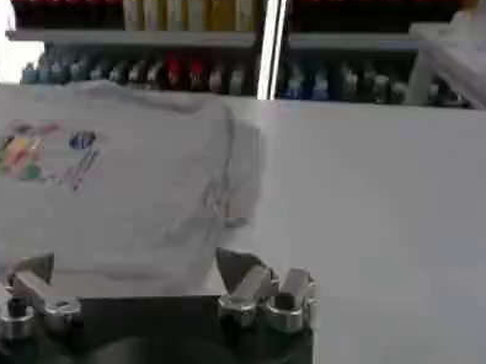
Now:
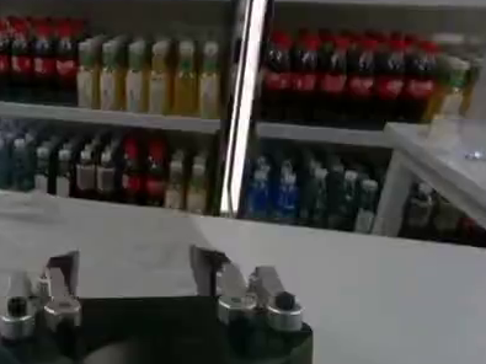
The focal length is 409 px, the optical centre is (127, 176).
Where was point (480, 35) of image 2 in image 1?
out of view
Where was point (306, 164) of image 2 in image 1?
[339, 71]
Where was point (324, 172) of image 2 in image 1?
[355, 78]
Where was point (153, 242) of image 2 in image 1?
[185, 114]
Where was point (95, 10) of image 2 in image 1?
out of view
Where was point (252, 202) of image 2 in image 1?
hidden
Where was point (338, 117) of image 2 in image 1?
[370, 24]
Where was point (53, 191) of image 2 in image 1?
hidden
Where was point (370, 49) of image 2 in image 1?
out of view
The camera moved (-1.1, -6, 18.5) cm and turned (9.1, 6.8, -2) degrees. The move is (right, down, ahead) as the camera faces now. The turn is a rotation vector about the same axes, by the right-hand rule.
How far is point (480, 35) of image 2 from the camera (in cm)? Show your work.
In image 1: out of view, so can't triangulate
Depth by eye ≈ 124.5 cm
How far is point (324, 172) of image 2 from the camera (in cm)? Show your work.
In image 1: (355, 78)
Lens distortion: small
Without the rotation = (355, 78) rotated by (-9.1, -6.8, 2) degrees = (293, 155)
Shift in x = 293 - 324 = -31 px
Pixels from centre = 293 - 127 = 166 px
Depth = (focal length * move right - pixels from centre * move ahead) / shift = (409 * (-1.1) - 166 * 18.5) / (-31) = (-449.9 - 3071) / (-31) = -3520.9 / (-31) = 113.6 cm
